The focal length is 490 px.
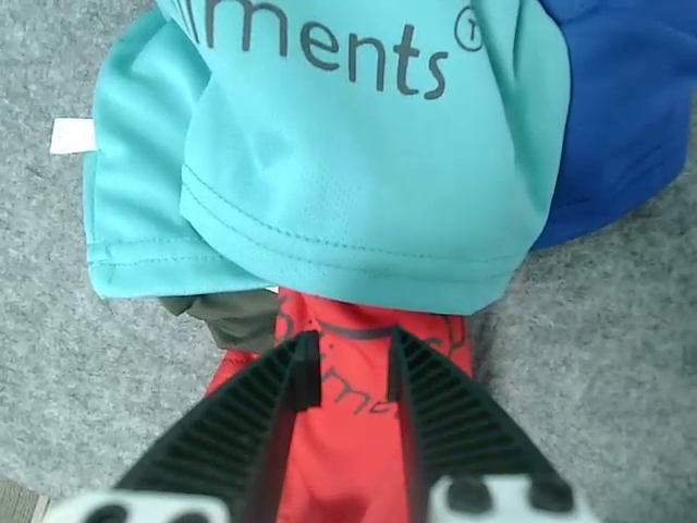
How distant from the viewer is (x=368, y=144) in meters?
0.13

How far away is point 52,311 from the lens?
0.24m

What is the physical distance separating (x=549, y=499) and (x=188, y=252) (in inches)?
4.62

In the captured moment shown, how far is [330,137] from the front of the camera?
0.12 metres

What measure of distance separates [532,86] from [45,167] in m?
0.21

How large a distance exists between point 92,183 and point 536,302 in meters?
0.17

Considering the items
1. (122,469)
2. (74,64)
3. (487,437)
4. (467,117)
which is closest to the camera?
(487,437)

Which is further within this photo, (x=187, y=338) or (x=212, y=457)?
(x=187, y=338)

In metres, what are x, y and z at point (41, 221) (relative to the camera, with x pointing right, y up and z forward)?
(-0.143, 0.019, 0.232)

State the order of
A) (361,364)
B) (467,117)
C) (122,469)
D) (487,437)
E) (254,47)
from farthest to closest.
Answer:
(122,469), (361,364), (467,117), (254,47), (487,437)

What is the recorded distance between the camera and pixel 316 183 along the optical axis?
0.12m

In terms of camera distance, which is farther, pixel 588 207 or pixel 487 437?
pixel 588 207

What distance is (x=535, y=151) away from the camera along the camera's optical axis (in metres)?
0.16

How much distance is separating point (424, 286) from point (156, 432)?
0.17 meters

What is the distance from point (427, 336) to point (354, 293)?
0.104 ft

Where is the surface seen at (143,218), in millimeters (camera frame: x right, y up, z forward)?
(-65, 14, 157)

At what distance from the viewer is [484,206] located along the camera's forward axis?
0.468 ft

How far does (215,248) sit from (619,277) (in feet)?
0.53

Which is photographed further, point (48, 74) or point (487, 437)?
point (48, 74)

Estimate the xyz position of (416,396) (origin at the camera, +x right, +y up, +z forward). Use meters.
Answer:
(0.013, -0.026, 0.096)

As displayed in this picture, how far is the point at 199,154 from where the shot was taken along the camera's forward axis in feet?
0.46

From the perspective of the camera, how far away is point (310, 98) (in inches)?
4.71

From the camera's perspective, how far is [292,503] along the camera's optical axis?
21.2 centimetres
